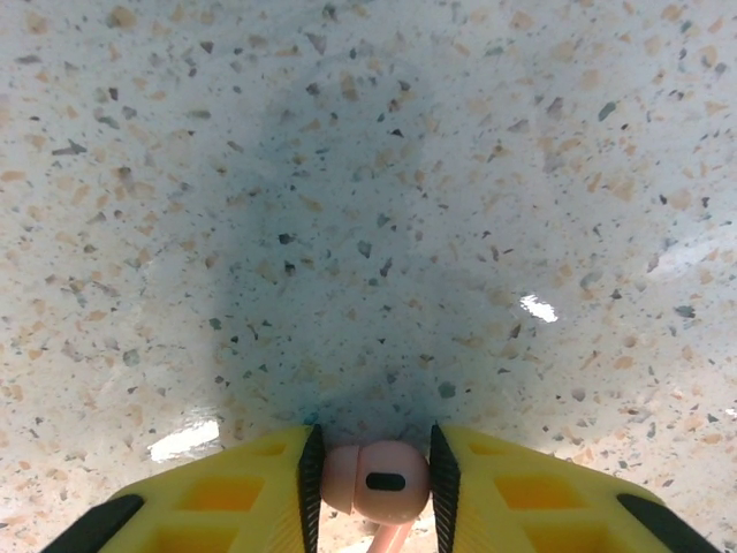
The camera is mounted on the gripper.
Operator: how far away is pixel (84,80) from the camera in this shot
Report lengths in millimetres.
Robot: 71
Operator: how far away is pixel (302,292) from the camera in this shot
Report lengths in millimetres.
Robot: 83
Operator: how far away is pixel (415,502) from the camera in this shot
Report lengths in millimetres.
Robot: 84
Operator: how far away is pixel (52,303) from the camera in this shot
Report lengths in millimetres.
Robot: 81
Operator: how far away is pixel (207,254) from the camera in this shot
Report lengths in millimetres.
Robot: 80
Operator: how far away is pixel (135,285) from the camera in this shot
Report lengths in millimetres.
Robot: 81
